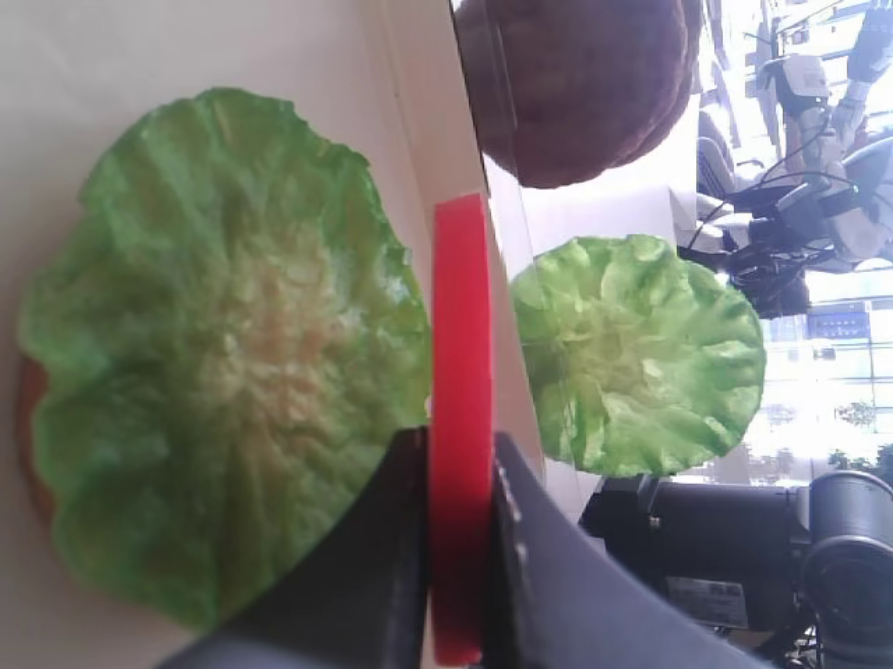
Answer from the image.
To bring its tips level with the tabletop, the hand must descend 70 mm.
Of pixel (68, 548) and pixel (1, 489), pixel (68, 548) is higher.
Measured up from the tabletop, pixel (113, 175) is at 21 mm.
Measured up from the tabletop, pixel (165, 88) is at 0 mm.
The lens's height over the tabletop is 131 mm.
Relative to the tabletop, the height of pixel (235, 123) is 22 mm.
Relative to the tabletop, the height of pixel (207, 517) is 20 mm.
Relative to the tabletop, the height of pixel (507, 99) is 30 mm.
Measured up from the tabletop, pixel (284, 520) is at 21 mm.
